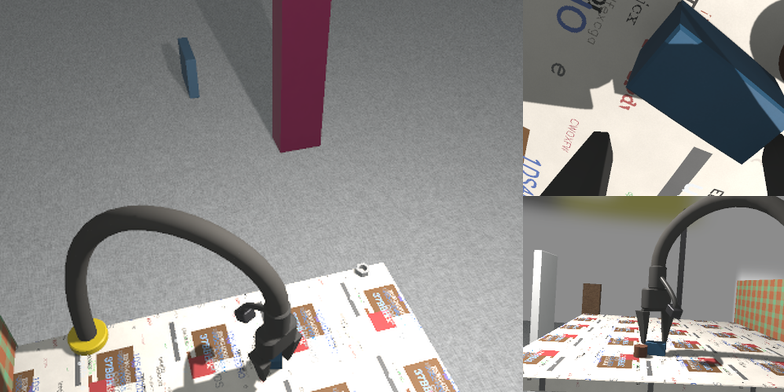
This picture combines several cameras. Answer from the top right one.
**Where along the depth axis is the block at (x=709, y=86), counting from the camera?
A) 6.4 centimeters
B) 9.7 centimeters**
B) 9.7 centimeters

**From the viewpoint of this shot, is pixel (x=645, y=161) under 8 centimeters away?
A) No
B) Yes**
A) No

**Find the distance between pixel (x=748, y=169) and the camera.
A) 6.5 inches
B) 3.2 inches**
A) 6.5 inches

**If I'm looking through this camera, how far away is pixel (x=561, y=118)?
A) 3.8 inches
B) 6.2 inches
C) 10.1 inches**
B) 6.2 inches

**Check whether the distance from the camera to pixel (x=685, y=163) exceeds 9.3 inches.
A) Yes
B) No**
B) No

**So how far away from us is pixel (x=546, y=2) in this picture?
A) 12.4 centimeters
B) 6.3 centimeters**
A) 12.4 centimeters

